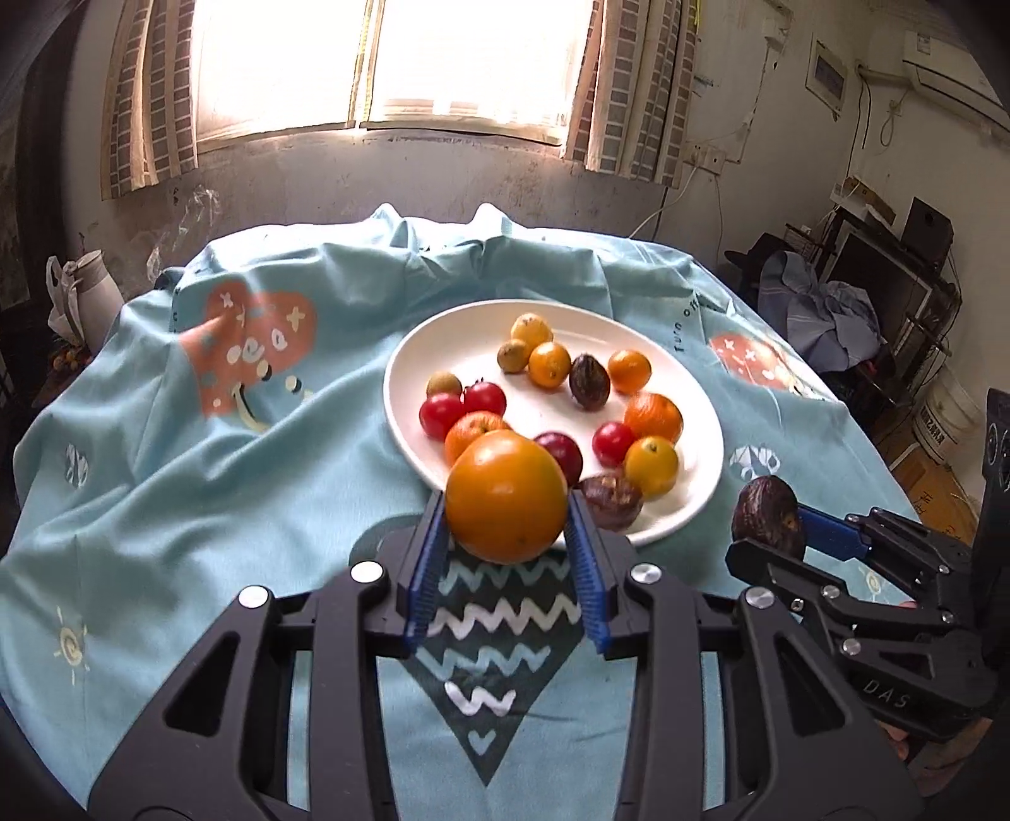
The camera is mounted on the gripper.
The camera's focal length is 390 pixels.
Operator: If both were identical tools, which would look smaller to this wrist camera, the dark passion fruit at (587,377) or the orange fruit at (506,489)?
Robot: the dark passion fruit
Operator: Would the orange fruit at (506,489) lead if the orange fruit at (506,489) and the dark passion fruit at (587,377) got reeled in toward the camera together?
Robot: yes
